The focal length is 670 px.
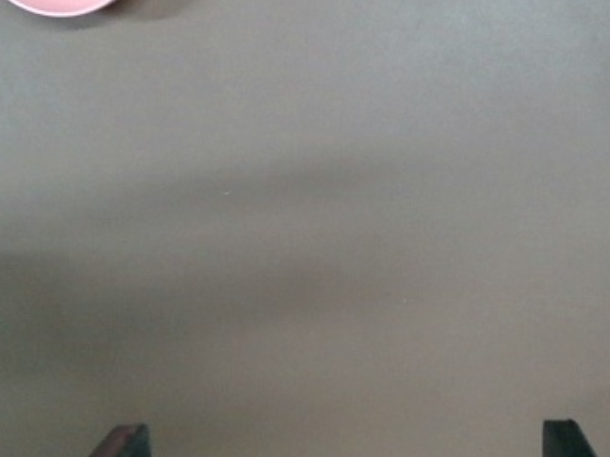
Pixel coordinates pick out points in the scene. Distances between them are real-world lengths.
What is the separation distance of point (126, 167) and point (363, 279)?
0.221m

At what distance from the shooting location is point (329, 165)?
55.7 centimetres

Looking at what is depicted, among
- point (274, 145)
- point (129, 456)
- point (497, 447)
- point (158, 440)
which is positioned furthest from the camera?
point (158, 440)

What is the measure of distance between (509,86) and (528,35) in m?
0.044

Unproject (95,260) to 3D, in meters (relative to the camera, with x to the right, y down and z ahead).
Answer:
(-0.178, 0.026, 0.603)

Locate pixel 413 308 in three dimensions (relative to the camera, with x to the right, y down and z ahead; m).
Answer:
(0.095, 0.069, 0.577)

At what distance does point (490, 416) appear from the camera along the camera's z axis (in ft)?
1.941

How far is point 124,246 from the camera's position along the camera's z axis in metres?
0.597

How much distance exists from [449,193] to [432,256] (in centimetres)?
5.7

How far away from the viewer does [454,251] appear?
56.0 centimetres

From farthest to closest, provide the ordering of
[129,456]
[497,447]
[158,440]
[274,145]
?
[158,440]
[497,447]
[274,145]
[129,456]

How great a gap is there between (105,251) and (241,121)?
165mm

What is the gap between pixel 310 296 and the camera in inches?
23.09

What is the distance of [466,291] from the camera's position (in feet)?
1.861

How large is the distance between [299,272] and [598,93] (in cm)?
29.3

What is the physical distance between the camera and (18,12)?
1.845 feet

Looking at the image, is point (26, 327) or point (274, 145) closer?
point (274, 145)

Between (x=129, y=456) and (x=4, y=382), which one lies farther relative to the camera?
(x=4, y=382)

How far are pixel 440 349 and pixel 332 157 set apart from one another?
0.194 meters

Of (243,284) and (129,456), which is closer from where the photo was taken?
(129,456)

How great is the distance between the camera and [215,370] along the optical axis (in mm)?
613

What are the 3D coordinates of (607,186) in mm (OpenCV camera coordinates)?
(254, -35, 531)

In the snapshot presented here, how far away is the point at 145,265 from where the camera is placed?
599mm
